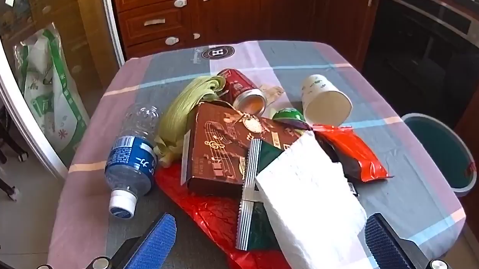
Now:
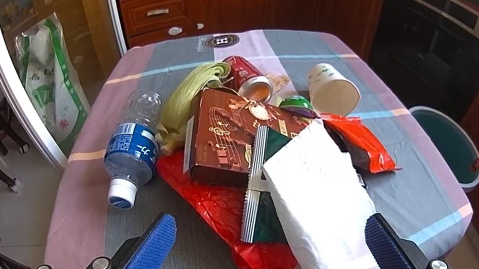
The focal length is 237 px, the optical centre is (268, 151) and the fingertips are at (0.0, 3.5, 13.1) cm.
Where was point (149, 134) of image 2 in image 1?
[148, 147]
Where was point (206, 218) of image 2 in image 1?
[203, 228]
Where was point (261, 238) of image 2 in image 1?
[255, 246]
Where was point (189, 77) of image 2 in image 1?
[186, 91]
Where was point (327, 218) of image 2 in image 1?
[319, 226]
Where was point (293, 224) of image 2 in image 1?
[285, 232]
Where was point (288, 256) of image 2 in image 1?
[281, 262]
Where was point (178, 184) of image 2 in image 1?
[176, 195]
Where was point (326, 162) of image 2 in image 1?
[317, 173]
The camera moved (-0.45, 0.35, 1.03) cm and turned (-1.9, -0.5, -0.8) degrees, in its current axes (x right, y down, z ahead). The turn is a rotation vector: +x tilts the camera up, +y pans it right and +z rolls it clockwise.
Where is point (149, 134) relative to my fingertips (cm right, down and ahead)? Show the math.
Match in image 1: (148, 147)
Lens distortion: too large to triangulate
Estimated depth ≈ 24.7 cm
Right of the camera ≈ -13.7 cm
Down from the camera ≈ -2.0 cm
From the fingertips = (right, down, depth) - fingertips = (-13.7, -2.0, 24.7) - (0.0, 3.5, 13.1) = (-13.7, -5.5, 11.6) cm
Would the fingertips close on that exact spot? no
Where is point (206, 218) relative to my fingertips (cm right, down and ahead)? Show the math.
Match in image 1: (203, 228)
Lens distortion: small
With the camera's turn undone = (203, 228) rotated by (1.9, 0.5, 0.8) degrees = (205, 218)
Disparity in x = 205 - 206 = -1 px, too small to triangulate
Estimated depth ≈ 18.7 cm
Right of the camera ≈ -5.2 cm
Down from the camera ≈ 5.6 cm
From the fingertips = (right, down, depth) - fingertips = (-5.2, 5.6, 18.7) - (0.0, 3.5, 13.1) = (-5.2, 2.1, 5.6) cm
Would the fingertips close on that exact spot? no
